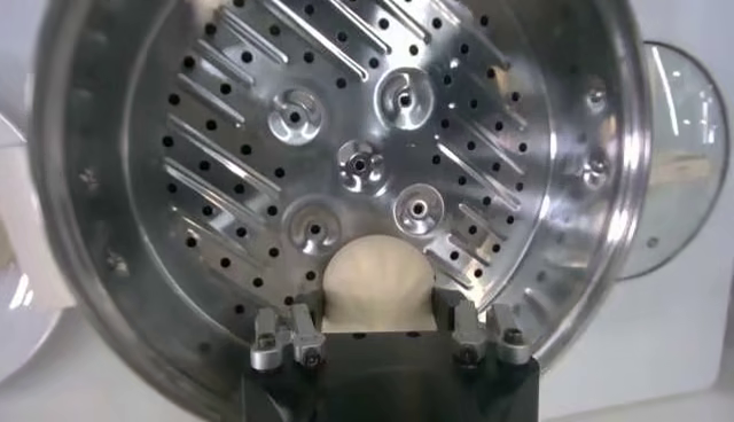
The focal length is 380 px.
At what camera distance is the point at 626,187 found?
0.21 metres

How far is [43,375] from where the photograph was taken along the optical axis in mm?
379

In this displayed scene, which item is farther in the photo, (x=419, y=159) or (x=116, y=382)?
(x=116, y=382)

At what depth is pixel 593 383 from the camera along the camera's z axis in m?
0.52

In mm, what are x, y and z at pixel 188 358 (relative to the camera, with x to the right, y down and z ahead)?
(-94, 73, 196)

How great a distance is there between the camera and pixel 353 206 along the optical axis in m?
0.26

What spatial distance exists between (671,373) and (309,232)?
610mm

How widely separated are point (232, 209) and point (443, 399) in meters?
0.17

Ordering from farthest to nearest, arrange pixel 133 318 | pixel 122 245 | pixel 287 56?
pixel 287 56, pixel 122 245, pixel 133 318

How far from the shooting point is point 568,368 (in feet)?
1.68

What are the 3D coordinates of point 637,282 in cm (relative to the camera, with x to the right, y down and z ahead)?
(36.2, 8.8, 50.6)

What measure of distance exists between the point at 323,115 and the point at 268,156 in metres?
0.04

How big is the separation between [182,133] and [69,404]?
1.165ft

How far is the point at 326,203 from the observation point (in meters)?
0.25

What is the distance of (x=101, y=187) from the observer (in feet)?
0.64

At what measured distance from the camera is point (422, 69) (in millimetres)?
249

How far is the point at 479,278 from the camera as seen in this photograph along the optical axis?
284 millimetres

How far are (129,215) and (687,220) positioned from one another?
0.64m

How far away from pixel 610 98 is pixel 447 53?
10.1 centimetres

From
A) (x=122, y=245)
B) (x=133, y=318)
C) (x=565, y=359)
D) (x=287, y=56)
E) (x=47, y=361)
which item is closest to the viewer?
(x=133, y=318)

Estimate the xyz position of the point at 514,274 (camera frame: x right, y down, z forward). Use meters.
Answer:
(0.110, 0.043, 0.286)

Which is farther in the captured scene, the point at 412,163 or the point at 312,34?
the point at 412,163

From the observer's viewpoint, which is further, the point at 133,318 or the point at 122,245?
the point at 122,245
